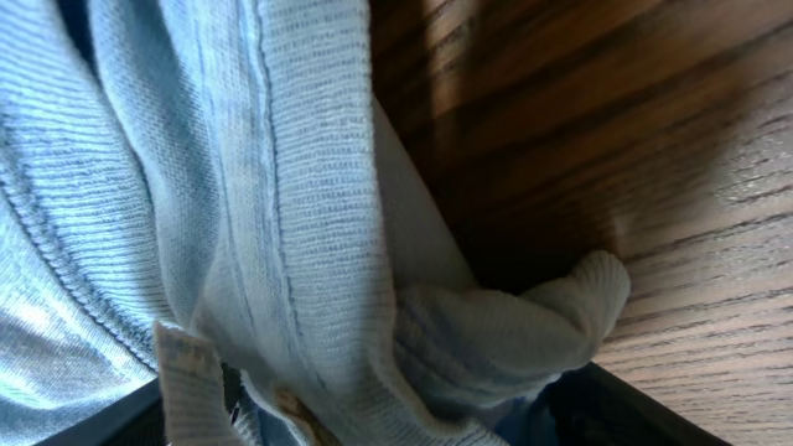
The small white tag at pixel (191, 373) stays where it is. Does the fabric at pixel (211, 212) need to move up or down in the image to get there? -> down
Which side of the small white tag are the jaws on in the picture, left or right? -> right
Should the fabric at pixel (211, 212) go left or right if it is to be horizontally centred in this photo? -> right
